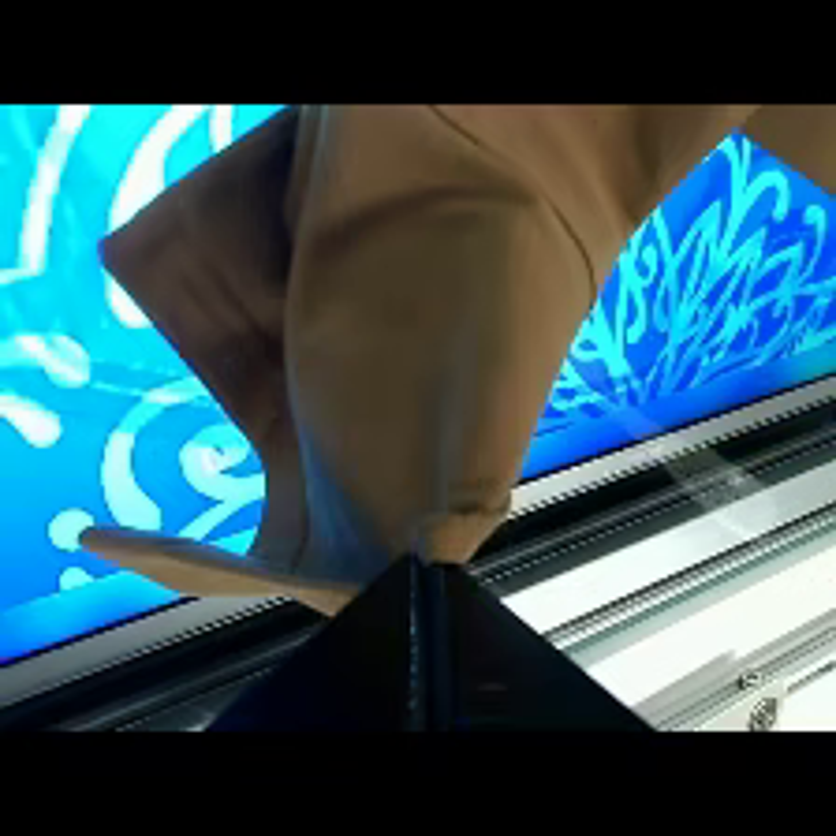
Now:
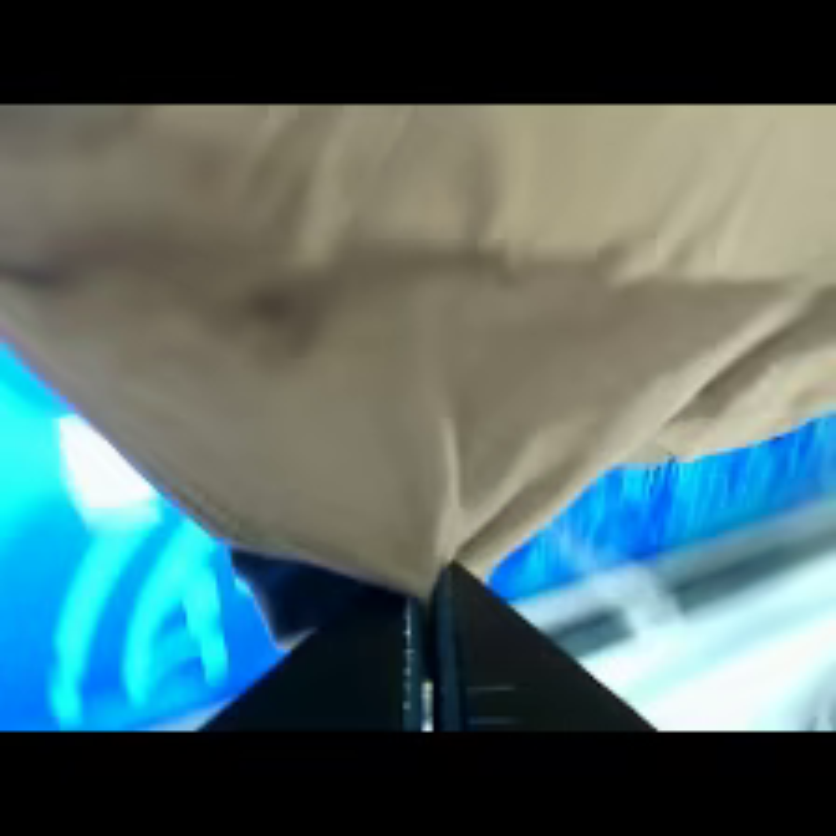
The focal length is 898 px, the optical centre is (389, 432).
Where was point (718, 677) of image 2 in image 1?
[786, 590]
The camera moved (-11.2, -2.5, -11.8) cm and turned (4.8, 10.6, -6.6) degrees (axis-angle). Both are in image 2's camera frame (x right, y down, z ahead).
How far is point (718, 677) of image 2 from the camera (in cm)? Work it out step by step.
In image 1: (786, 590)
Lens distortion: small
Corrected for the turn = (786, 590) rotated by (-4.8, -10.6, 6.6) degrees = (583, 691)
Shift in x = 583 - 718 = -135 px
Pixels from centre = 583 - 389 = 194 px
Depth = (focal length * move right - pixels from centre * move ahead) / shift = (898 * (-11.2) - 194 * (-11.8)) / (-135) = (-10057.6 - (-2289.2)) / (-135) = -7768.4 / (-135) = 57.5 cm
